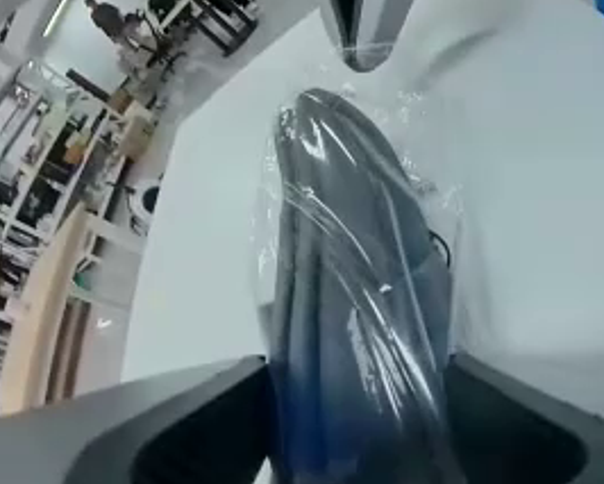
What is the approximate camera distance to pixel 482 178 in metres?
0.19

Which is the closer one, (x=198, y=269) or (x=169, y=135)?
(x=198, y=269)

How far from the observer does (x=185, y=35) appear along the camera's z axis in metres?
5.16

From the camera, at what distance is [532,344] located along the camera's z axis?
141 millimetres

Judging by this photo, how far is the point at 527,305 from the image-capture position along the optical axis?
149mm

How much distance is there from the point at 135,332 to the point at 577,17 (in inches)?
22.92

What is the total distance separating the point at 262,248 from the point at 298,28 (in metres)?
0.38

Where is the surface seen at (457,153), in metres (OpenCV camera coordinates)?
(0.105, -0.059, 0.210)

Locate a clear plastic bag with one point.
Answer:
[414,198]

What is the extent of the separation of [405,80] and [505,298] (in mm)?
211

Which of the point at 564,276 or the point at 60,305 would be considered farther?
the point at 60,305

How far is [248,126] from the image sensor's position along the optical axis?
45.1 centimetres

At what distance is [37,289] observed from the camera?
132.4 cm

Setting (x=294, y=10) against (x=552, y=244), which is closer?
(x=552, y=244)

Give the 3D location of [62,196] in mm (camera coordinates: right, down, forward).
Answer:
(-2570, -415, 3329)

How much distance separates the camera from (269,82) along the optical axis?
1.527ft

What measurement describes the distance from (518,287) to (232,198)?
31.9cm

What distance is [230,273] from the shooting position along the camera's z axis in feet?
1.13
